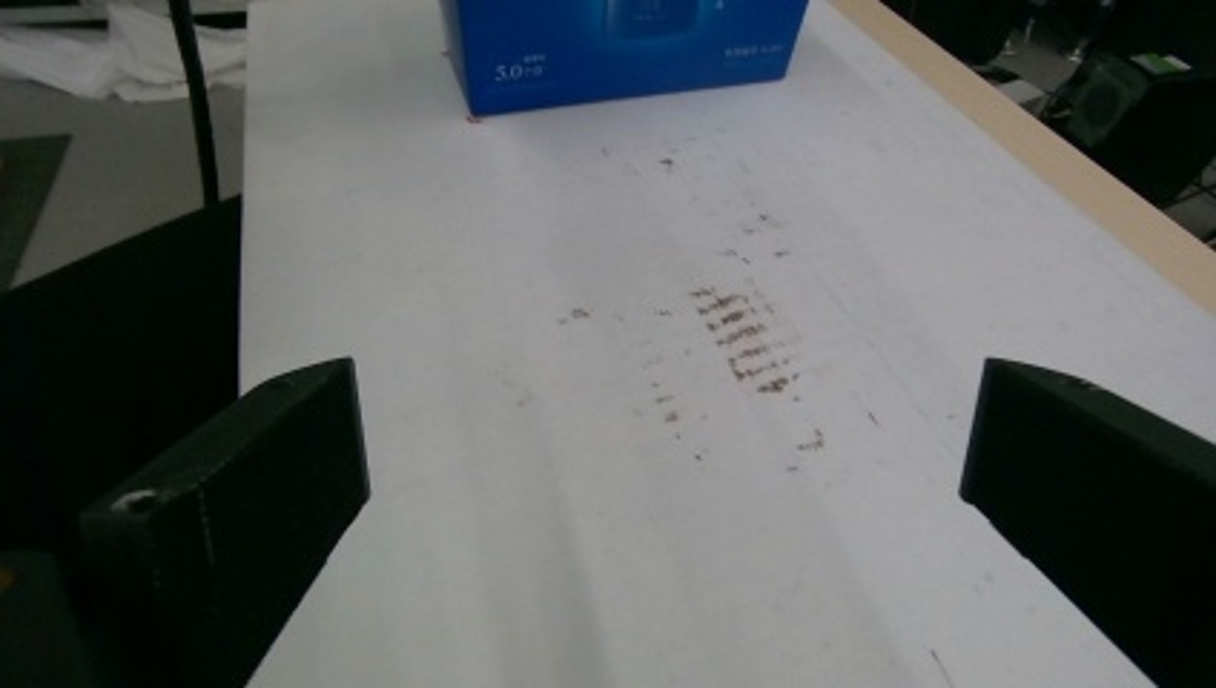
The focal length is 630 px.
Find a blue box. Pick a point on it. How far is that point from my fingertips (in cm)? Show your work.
Where the fingertips would meet: pixel (656, 379), depth ≈ 11.2 cm
Blue box: pixel (623, 44), depth ≈ 42.1 cm
Ahead = object depth − fingertip depth = 42.1 − 11.2 = 30.9 cm
Right of the fingertips ≈ 0.2 cm
Down from the fingertips ≈ -20.9 cm
Distance = √(ahead² + right² + down²) = √(30.9² + 0.2² + (-20.9)²) = 37.3 cm
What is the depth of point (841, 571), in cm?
24.6
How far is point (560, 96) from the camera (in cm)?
43.6
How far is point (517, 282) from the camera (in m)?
0.335
